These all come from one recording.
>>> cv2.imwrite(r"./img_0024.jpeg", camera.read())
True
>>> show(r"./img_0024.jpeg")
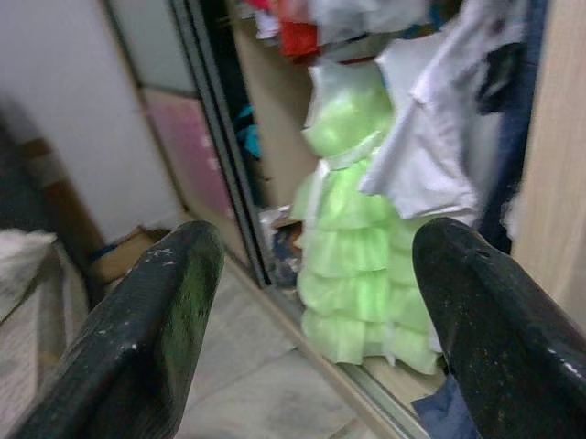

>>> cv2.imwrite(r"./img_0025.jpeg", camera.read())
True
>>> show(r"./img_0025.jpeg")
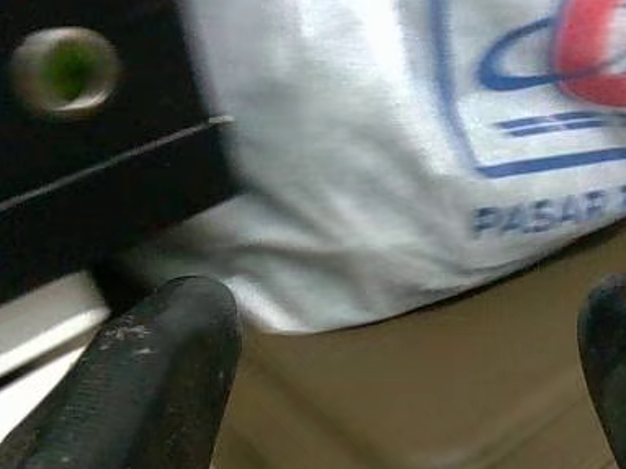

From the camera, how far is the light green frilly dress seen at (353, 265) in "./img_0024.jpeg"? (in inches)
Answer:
Around 29.3 in.
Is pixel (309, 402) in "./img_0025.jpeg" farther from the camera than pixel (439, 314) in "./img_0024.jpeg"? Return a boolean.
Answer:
True
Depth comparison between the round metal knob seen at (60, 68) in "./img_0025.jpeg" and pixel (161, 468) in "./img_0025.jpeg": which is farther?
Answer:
The round metal knob seen at (60, 68) in "./img_0025.jpeg".
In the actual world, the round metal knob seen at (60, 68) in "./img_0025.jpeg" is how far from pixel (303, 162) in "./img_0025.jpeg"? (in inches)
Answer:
Around 3.5 in.
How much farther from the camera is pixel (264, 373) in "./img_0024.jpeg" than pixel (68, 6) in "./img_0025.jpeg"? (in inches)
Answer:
30.8 in.
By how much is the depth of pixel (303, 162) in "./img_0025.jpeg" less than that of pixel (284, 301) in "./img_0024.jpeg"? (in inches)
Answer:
32.8 in.
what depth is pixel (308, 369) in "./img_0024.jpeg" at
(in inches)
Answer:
Around 38.5 in.
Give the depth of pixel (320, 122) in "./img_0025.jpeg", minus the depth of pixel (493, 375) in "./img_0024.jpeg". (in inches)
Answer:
7.2 in.
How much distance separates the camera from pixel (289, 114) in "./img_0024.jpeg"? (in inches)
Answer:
Around 37.7 in.
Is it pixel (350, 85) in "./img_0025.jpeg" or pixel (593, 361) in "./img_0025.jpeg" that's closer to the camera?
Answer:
Pixel (593, 361) in "./img_0025.jpeg".
